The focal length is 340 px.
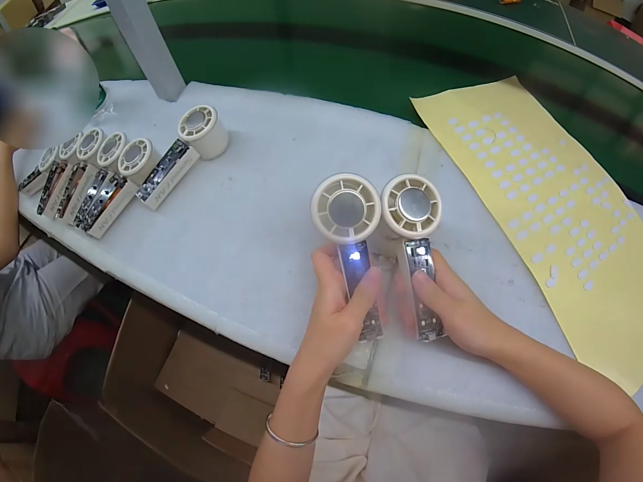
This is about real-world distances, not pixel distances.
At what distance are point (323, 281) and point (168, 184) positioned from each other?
25.4 cm

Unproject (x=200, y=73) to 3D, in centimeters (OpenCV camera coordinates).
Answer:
(-43.9, -58.3, 102.8)

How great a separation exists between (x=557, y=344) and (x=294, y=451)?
1.005 ft

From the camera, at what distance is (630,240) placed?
32.0 cm

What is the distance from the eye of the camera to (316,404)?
29.3 cm

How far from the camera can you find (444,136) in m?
0.411

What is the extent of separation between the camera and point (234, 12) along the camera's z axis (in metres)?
0.791

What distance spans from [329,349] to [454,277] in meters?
0.127

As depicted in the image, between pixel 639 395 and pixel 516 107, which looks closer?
pixel 639 395

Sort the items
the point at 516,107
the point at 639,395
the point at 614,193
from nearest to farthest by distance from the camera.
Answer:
the point at 639,395, the point at 614,193, the point at 516,107

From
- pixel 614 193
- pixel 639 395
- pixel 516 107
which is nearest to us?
pixel 639 395

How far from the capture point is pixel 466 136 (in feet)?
1.340

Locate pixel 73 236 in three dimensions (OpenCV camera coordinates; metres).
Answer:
(-0.385, -0.006, 0.416)

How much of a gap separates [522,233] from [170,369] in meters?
1.017

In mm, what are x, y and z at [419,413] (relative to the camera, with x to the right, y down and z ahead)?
(153, 280, 476)

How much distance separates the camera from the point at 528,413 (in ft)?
0.887

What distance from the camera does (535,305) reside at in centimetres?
31.5

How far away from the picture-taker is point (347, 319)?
0.268m

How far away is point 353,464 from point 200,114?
0.521 m

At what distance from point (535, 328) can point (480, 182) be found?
190 mm

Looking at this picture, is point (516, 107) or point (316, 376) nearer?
point (316, 376)

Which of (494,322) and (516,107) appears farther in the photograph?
(516,107)

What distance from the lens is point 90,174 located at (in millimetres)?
420
